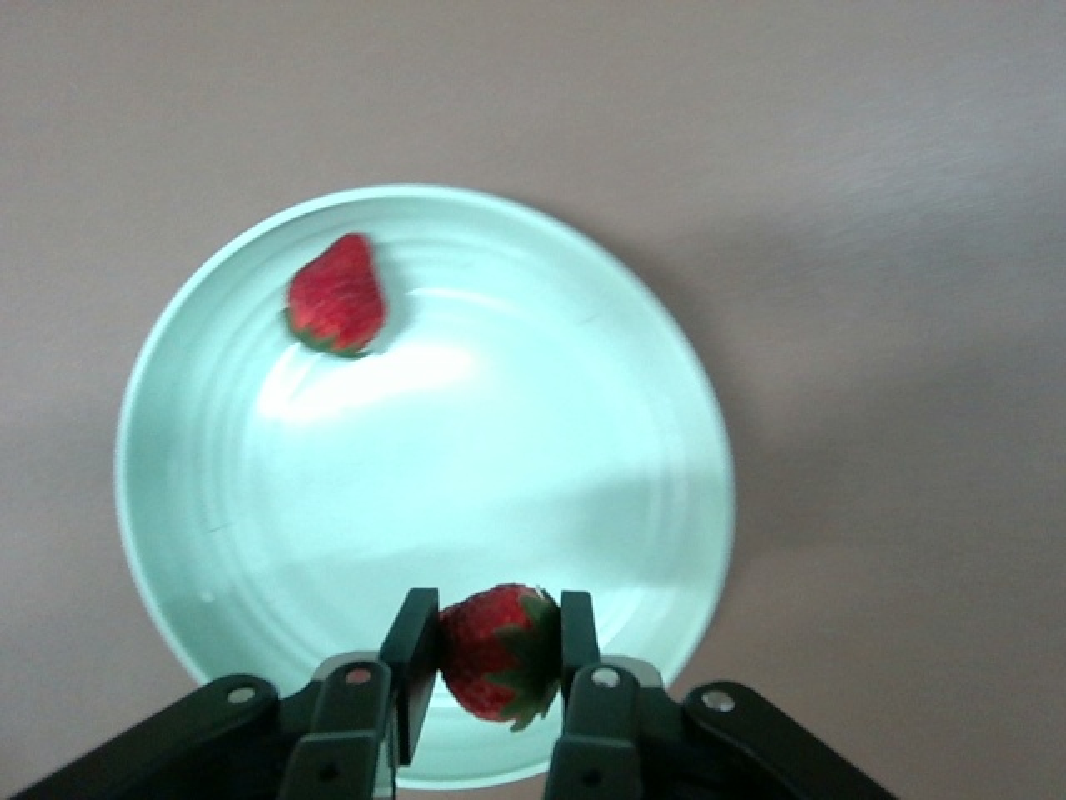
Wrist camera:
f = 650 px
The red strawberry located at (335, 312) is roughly 2.9 cm across.
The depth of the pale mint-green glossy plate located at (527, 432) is 22.0 cm.
